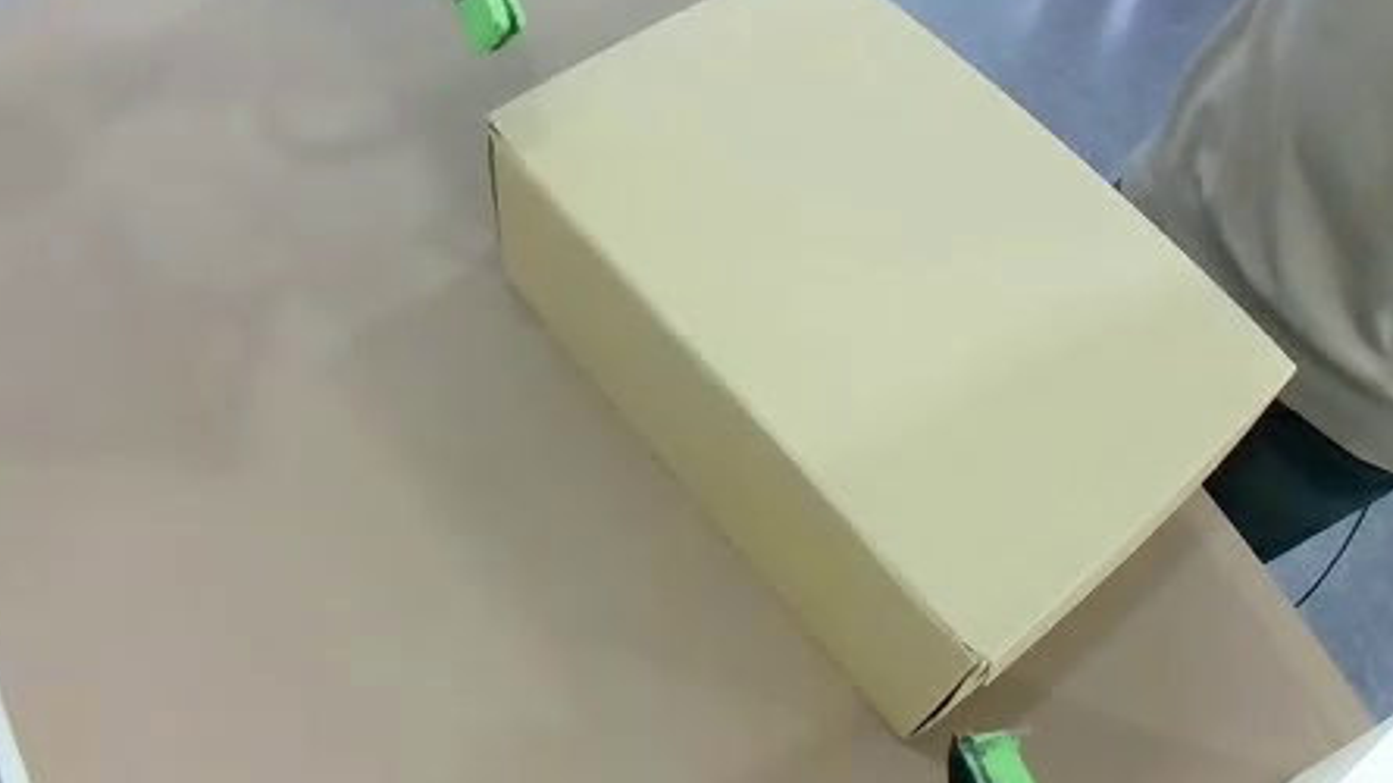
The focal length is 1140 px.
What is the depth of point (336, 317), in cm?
60.9
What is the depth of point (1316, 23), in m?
0.551
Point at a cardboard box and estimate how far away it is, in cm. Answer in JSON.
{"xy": [912, 352], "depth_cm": 46.3}
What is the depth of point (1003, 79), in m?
2.072
